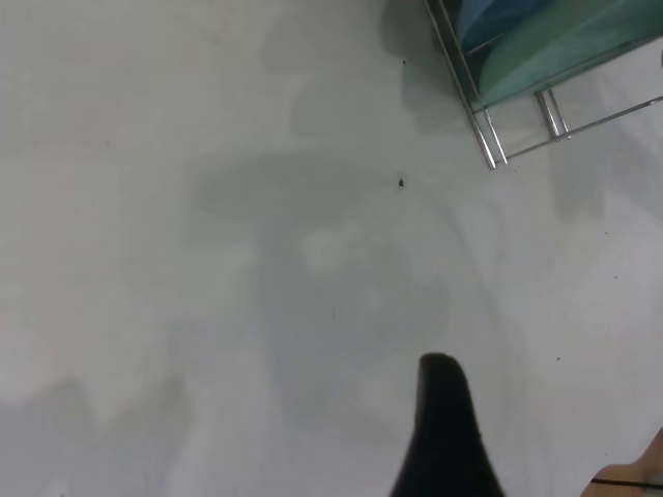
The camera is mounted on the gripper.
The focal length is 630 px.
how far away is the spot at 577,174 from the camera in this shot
50.9 centimeters
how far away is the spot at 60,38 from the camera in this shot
29.4 centimeters
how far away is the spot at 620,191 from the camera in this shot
53.9 centimeters
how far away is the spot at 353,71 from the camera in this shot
39.0 centimeters
